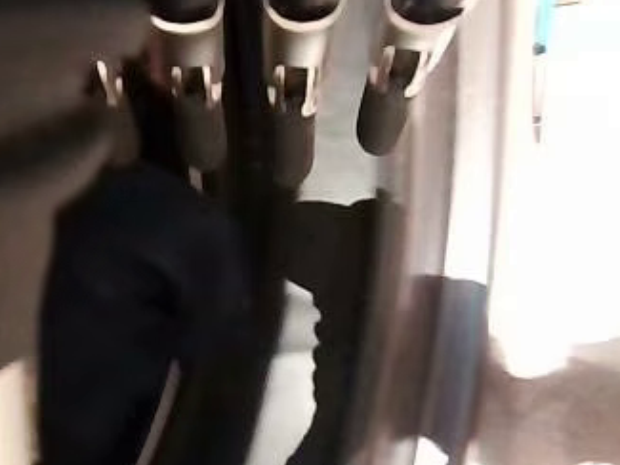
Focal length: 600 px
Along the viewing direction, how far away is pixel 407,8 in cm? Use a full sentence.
Along the camera's viewing axis, pixel 407,8 is 12.4 centimeters out.
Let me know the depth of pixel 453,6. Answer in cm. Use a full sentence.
Measured from the camera, pixel 453,6 is 12.3 centimeters away.
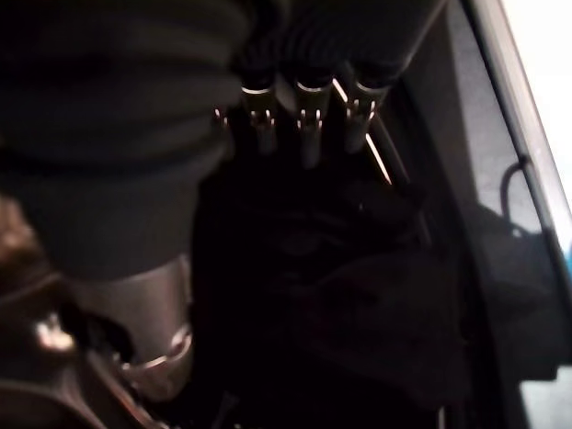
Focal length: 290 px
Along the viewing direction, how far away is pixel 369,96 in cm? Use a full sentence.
Along the camera's viewing axis, pixel 369,96 is 11.5 centimeters out.
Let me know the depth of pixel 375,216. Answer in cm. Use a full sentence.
Measured from the camera, pixel 375,216 is 18.5 centimeters away.
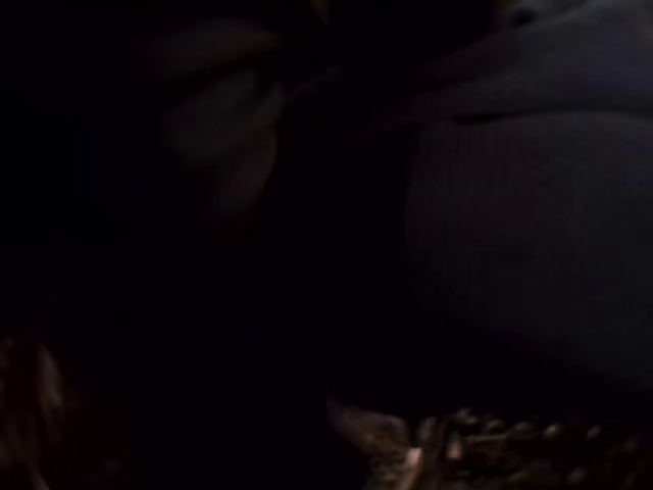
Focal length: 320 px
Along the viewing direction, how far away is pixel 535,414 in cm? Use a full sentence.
Along the camera's viewing axis, pixel 535,414 is 9.3 centimeters out.
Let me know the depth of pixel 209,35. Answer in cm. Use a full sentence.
Measured from the camera, pixel 209,35 is 6.1 centimeters away.
